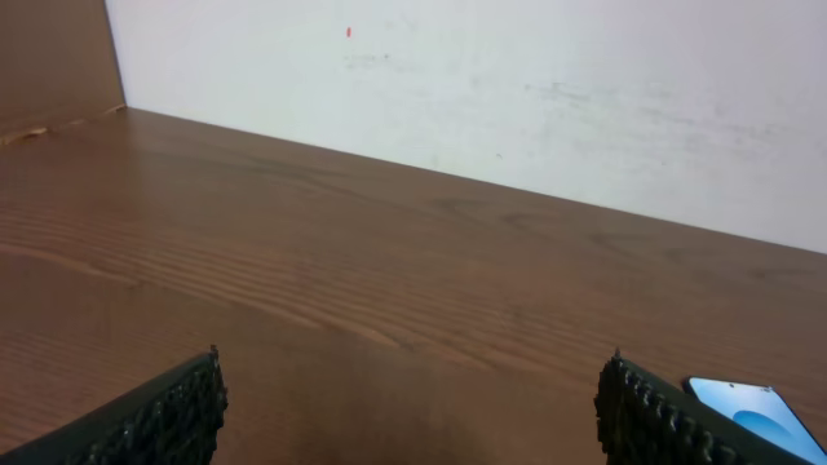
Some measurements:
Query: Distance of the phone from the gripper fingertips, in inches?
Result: It measures 13.8 in.
